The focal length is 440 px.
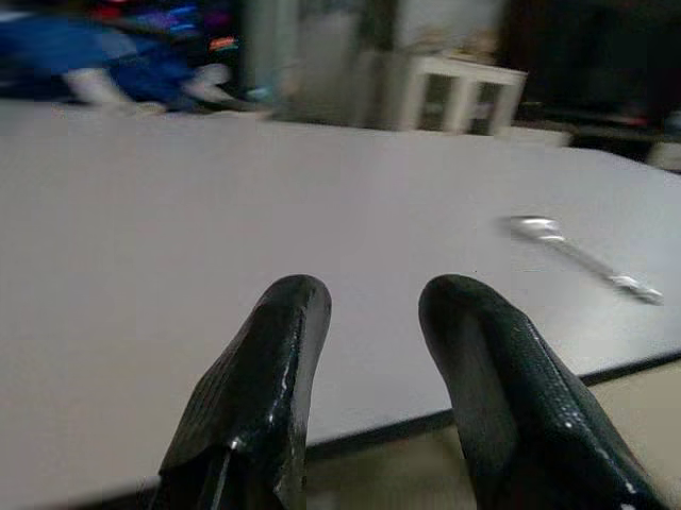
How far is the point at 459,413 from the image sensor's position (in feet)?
0.258

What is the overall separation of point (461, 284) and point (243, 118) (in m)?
0.848

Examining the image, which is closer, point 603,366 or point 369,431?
point 369,431

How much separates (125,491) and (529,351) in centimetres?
14.9

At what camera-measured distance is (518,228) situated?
46.1cm

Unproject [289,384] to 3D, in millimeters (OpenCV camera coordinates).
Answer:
(-8, 19, 62)

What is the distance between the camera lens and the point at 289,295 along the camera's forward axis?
0.267ft

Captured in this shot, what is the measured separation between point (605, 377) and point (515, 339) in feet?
0.798

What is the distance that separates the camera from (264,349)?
0.215 feet

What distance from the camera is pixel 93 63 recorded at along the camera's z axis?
2.731 feet

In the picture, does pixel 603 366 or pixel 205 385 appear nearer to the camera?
pixel 205 385

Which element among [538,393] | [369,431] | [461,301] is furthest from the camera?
[369,431]

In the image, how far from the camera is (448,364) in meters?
0.088

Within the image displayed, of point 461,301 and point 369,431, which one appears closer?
point 461,301

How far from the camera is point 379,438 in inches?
7.37

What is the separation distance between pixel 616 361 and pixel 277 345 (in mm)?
281

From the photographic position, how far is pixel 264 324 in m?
0.071

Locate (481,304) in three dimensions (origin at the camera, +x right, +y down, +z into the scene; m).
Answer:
(0.025, 0.009, 0.080)

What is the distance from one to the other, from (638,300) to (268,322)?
1.235ft

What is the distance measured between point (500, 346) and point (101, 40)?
101.9cm

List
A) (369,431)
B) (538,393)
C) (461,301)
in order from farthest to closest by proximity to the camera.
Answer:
1. (369,431)
2. (461,301)
3. (538,393)

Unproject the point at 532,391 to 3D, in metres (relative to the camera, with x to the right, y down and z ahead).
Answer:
(0.027, 0.020, 0.061)

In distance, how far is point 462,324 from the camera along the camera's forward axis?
81 mm
